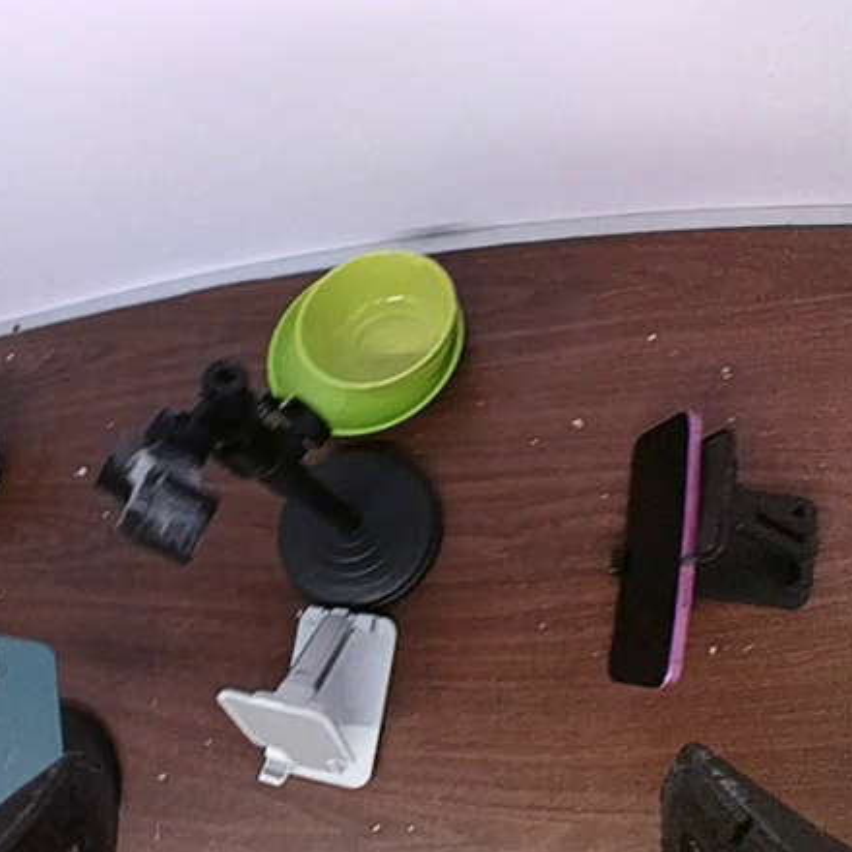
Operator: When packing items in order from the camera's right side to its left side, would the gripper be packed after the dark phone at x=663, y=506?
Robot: yes
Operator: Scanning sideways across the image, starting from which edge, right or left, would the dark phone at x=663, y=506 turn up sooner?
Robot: right
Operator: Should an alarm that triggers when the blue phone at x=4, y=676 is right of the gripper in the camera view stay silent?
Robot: yes
